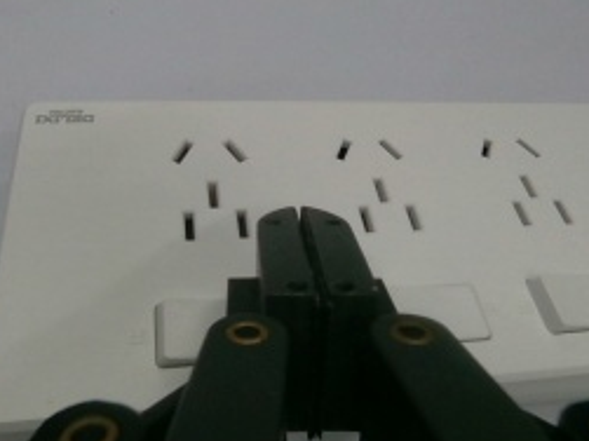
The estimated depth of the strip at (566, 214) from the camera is 0.144 meters.
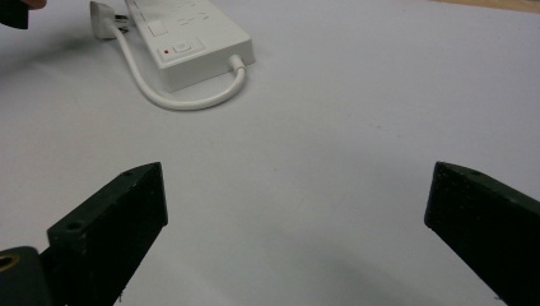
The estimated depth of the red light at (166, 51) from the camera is 0.241 meters.
